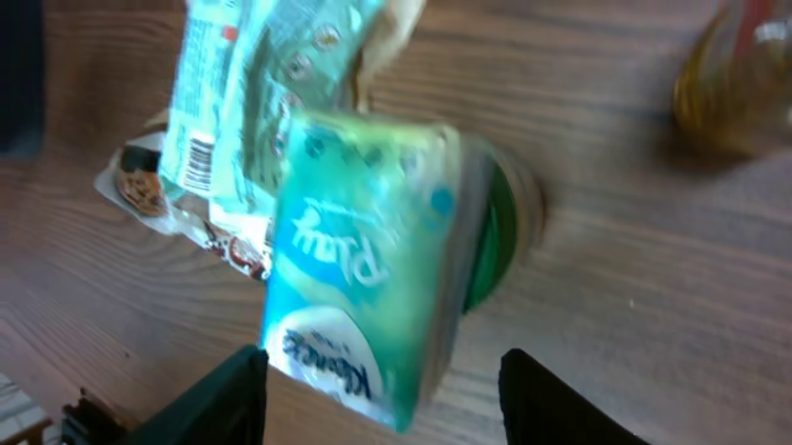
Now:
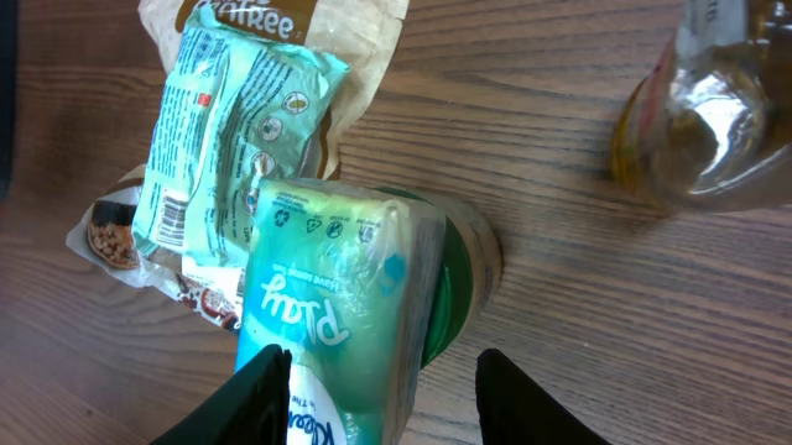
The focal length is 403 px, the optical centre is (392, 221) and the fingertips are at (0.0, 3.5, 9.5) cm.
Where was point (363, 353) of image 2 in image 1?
[404, 293]
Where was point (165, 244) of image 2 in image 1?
[192, 188]
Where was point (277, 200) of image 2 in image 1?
[310, 128]
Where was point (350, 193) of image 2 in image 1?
[391, 119]
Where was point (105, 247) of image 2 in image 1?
[134, 193]
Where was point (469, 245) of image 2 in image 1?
[515, 190]
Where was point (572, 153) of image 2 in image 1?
[629, 96]
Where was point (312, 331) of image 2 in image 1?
[347, 271]
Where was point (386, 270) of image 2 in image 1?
[432, 202]
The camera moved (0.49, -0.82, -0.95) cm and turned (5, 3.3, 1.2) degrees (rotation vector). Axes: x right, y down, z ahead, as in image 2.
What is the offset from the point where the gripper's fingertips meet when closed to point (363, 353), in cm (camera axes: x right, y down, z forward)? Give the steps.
Match in image 1: (404, 293)
Lens distortion: small
With the camera's turn undone = (404, 293) rotated by (-5, -3.3, -1.2) degrees = (383, 330)
Disparity in y = 330 - 353 = -23 px
Pixels from centre = 330 - 221 = 109 px
Depth = (focal length × move down - pixels from centre × move ahead) / disparity = (403 × (-0.82) - 109 × (-0.95)) / (-23) = (-330.46 - (-103.55)) / (-23) = -226.91 / (-23) = 9.9 cm
Right of the camera = (x - centre x) × depth / focal length = (363 - 392) × 9.9 / 403 = -0.7 cm
Down from the camera = (y - centre y) × depth / focal length = (353 - 221) × 9.9 / 403 = 3.2 cm
Offset = (right, down, depth) - fingertips = (-0.7, 3.2, 9.9) - (0.0, 3.5, 9.5) = (-0.7, -0.3, 0.4) cm
If I closed now, would that point be between the fingertips? yes
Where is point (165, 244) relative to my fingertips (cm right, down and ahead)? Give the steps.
Match in image 1: (192, 188)
Lens distortion: small
With the camera's turn undone = (192, 188) rotated by (-5, -3.3, -1.2) degrees = (163, 227)
Disparity in y = 227 - 244 = -17 px
Pixels from centre = 227 - 221 = 6 px
Depth = (focal length × move down - pixels from centre × move ahead) / disparity = (403 × (-0.82) - 6 × (-0.95)) / (-17) = (-330.46 - (-5.7)) / (-17) = -324.76 / (-17) = 19.1 cm
Right of the camera = (x - centre x) × depth / focal length = (165 - 392) × 19.1 / 403 = -10.8 cm
Down from the camera = (y - centre y) × depth / focal length = (244 - 221) × 19.1 / 403 = 1.1 cm
Offset = (right, down, depth) - fingertips = (-10.8, 1.1, 19.1) - (0.0, 3.5, 9.5) = (-10.8, -2.4, 9.6) cm
If I closed now, would that point be between the fingertips? no
